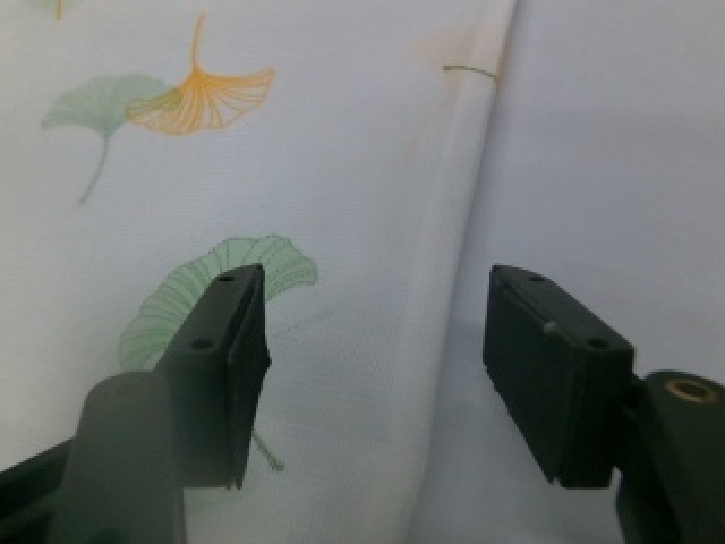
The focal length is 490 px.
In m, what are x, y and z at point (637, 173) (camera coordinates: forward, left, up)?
(0.134, -0.072, 0.026)

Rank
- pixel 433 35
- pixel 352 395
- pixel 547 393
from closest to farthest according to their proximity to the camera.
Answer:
pixel 547 393
pixel 352 395
pixel 433 35

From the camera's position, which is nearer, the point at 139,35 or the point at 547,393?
the point at 547,393

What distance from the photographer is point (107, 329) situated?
0.125 m

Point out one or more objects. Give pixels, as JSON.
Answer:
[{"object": "green leaf", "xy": [193, 295]}]

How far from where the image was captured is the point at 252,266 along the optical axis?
9.6 cm

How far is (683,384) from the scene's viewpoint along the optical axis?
7.1 centimetres

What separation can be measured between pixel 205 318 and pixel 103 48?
0.171 m

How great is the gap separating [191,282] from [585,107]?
121 millimetres

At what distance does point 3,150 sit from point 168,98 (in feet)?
0.209

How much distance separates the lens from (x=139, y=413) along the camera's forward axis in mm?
60

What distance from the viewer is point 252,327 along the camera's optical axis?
0.281 feet

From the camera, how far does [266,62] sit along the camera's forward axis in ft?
0.577

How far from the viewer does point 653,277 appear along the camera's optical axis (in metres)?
0.120

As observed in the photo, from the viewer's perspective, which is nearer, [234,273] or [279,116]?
[234,273]

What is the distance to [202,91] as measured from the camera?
0.569ft

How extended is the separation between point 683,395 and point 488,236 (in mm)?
65

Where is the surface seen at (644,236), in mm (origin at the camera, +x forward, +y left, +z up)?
(125, -69, 9)
